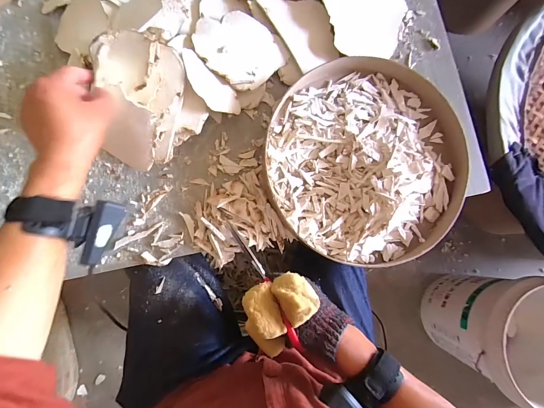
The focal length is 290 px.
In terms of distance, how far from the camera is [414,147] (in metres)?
0.435

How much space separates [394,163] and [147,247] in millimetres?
383

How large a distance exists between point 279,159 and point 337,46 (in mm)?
201

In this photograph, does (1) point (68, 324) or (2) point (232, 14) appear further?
(1) point (68, 324)

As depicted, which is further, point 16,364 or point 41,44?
point 41,44

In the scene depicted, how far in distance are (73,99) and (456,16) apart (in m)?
1.230

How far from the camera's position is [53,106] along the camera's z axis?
0.275m

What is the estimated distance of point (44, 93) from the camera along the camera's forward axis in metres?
0.274

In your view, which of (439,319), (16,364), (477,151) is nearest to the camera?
(16,364)

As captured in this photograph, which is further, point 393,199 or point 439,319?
point 439,319

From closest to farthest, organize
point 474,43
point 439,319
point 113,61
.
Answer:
point 113,61
point 439,319
point 474,43

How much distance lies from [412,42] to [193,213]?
0.465m

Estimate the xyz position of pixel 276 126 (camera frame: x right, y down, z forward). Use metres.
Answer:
(0.006, -0.116, 0.431)

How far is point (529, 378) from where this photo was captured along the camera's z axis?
726 mm

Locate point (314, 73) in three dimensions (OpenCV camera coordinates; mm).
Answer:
(63, -194, 426)

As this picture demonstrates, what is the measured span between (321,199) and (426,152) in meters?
0.186

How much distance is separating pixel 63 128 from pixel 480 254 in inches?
44.11

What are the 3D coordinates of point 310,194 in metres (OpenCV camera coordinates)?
(0.056, -0.015, 0.425)

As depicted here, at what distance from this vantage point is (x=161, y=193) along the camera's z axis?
430mm

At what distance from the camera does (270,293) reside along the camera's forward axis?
12.93 inches

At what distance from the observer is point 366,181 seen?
41.7 cm

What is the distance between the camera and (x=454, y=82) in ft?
1.552

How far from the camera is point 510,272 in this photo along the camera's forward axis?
0.948 metres
